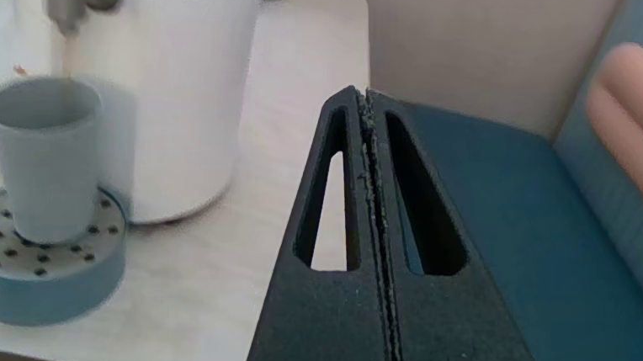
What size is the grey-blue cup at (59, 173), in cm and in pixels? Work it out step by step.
Actual size ≈ 12.7 cm
Opposite edges: (36, 77), (75, 238)
Size in pixels = √((75 - 36)² + (238 - 77)²) = 166 px
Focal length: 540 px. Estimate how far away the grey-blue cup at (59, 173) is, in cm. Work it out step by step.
Depth = focal length × actual size / size in pixels = 540 × 12.7 / 166 = 41.3 cm
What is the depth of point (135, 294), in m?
0.447
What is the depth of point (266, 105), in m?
0.763
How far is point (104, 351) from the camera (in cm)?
39.9
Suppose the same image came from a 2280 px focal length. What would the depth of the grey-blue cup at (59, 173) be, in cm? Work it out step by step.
Depth = focal length × actual size / size in pixels = 2280 × 12.7 / 166 = 174.4 cm
